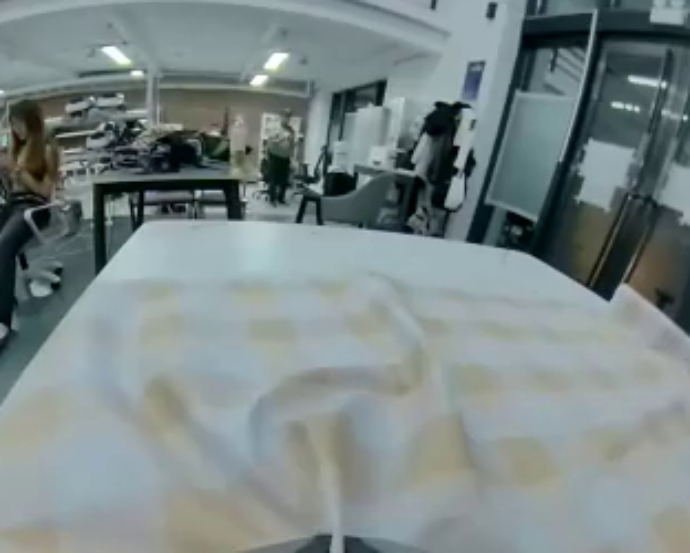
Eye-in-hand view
**Question:** What distance is there between the tablecloth at pixel (332, 483) and the spot at pixel (467, 178)?
a: 3648mm
b: 2075mm
**Answer:** a

**Question:** Please tell me whether the spot at pixel (213, 144) or the tablecloth at pixel (332, 483) is farther from the camera.
a: the spot at pixel (213, 144)
b: the tablecloth at pixel (332, 483)
**Answer:** a

**Question:** Is the spot at pixel (589, 184) nearer to the point the photo was taken from than the spot at pixel (520, 306)?
a: No
b: Yes
**Answer:** a

**Question:** in the picture how much farther away the spot at pixel (372, 80) is than the spot at pixel (467, 178)
a: 1141mm
b: 1618mm
c: 2296mm
**Answer:** c

**Question:** Which one is closer up, the spot at pixel (458, 531) or the spot at pixel (166, 284)?
a: the spot at pixel (166, 284)
b: the spot at pixel (458, 531)
**Answer:** b

**Question:** Please determine how far apart the spot at pixel (520, 306) and the spot at pixel (589, 184) are.
a: 3042mm
b: 6431mm
**Answer:** a

**Question:** How far from the spot at pixel (166, 284) is the spot at pixel (372, 80)?
a: 6399mm
b: 2932mm
**Answer:** a

